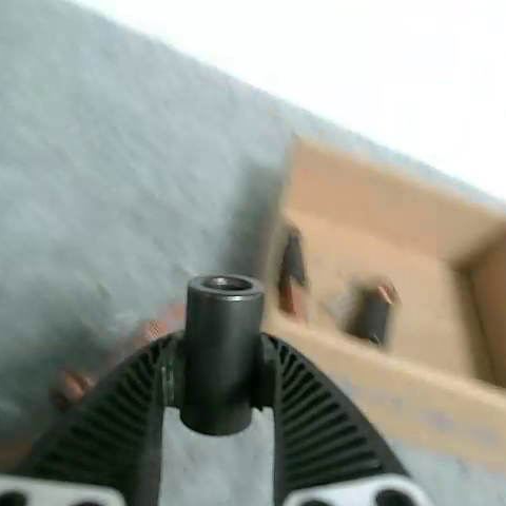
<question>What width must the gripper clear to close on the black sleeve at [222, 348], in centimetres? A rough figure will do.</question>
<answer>I'd say 2 centimetres.</answer>
